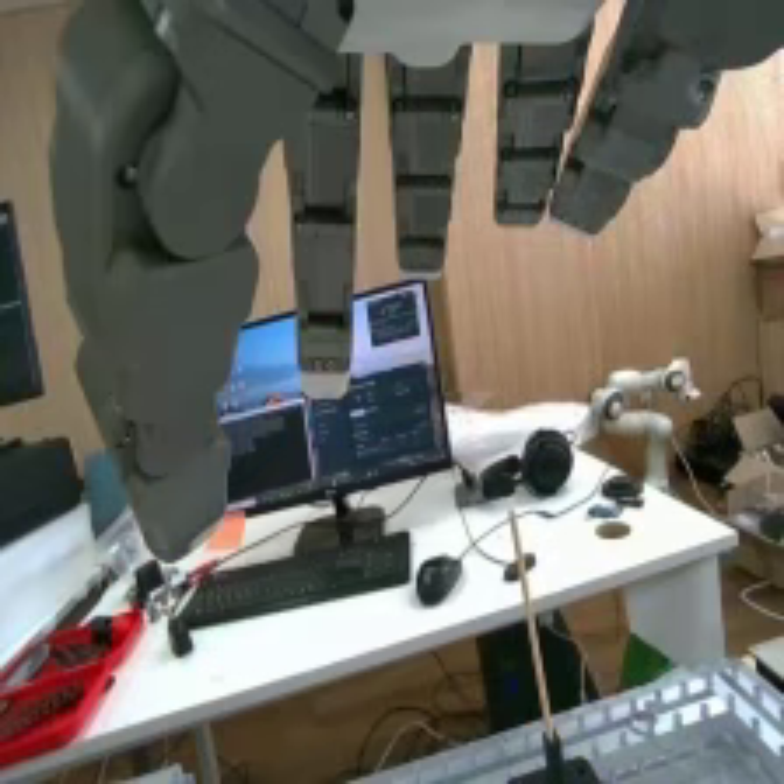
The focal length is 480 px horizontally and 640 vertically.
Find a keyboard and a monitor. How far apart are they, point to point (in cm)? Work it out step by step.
Keyboard: pixel (313, 579), depth ~ 88.8 cm
Monitor: pixel (288, 446), depth ~ 105.2 cm
Gap across the image ~ 19.0 cm
Depth gap = 105.2 - 88.8 = 16.4 cm
Distance = sqrt(gap across the image**2 + depth gap**2) = sqrt(19.0**2 + 16.4**2) = 25.1 cm
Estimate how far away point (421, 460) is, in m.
1.03
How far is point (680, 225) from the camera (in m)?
2.83
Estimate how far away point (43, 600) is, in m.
1.05
